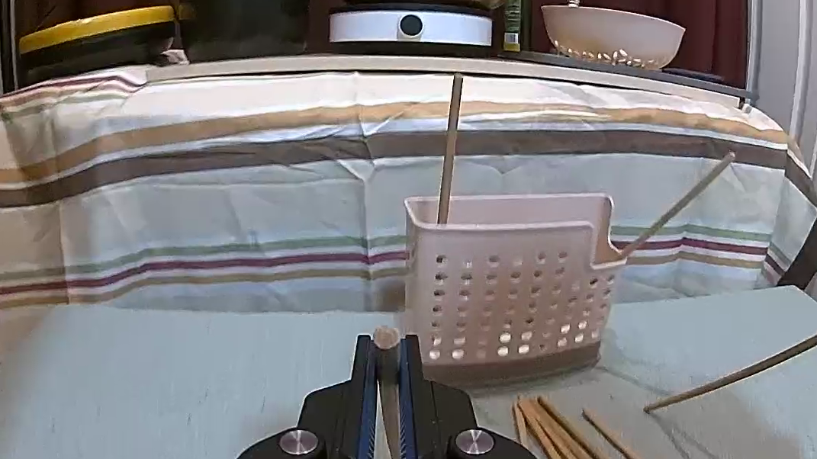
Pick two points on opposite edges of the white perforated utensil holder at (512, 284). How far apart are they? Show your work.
True size ≈ 14.9 cm
Opposite edges: (513, 195), (517, 368)
Size in pixels = √((517 - 513)² + (368 - 195)²) = 173 px
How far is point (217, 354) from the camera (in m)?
0.413
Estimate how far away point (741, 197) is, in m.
0.534
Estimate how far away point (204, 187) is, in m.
0.536
